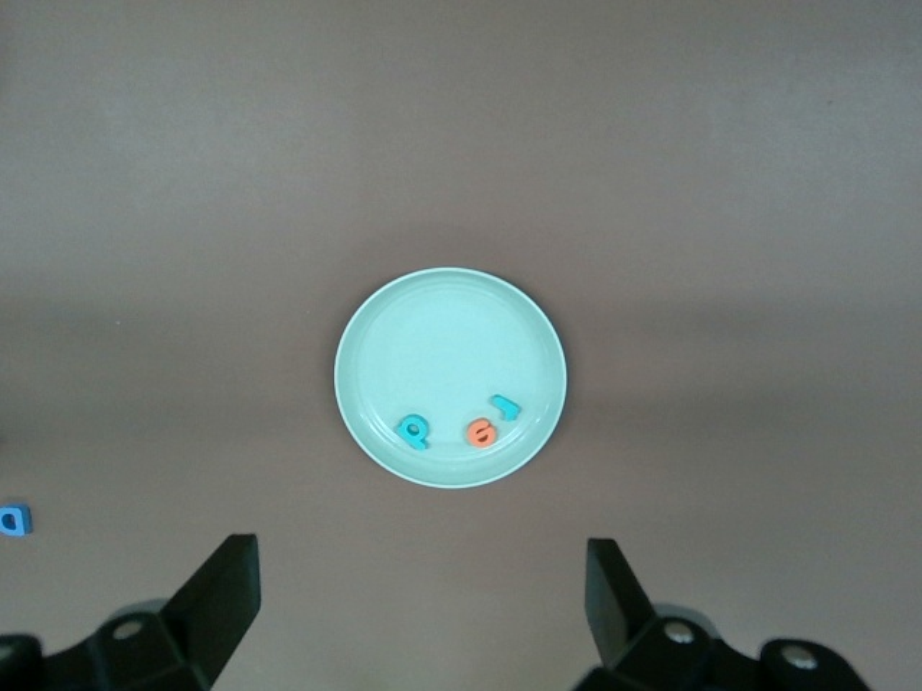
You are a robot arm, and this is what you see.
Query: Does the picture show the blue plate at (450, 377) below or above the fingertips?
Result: Above
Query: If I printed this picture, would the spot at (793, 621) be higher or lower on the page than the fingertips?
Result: Lower
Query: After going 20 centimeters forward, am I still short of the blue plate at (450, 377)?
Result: Yes
